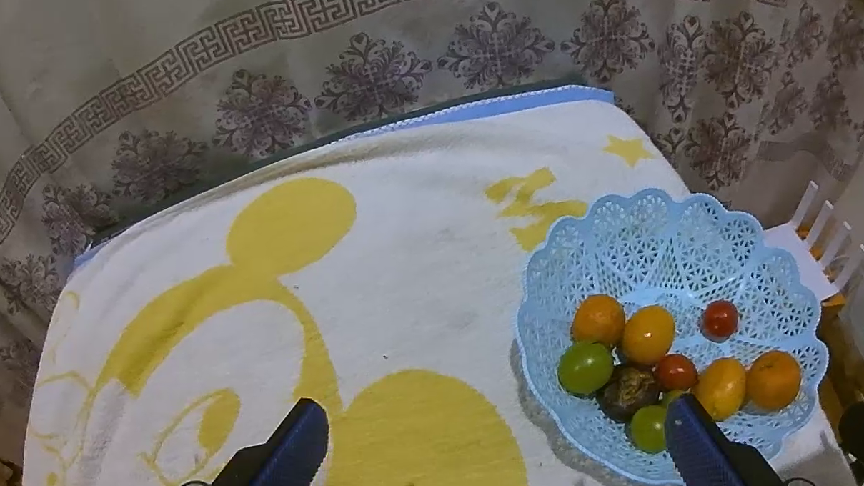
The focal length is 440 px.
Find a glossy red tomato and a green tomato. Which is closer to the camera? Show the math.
Glossy red tomato: pixel (720, 316), depth ≈ 28.8 cm
Green tomato: pixel (585, 368), depth ≈ 25.9 cm
Depths: 25.9 < 28.8
Closer: green tomato
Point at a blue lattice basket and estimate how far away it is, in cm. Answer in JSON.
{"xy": [644, 249], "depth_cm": 33.2}
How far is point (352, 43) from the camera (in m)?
0.429
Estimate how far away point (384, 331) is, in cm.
33.5
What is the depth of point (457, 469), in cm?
27.1
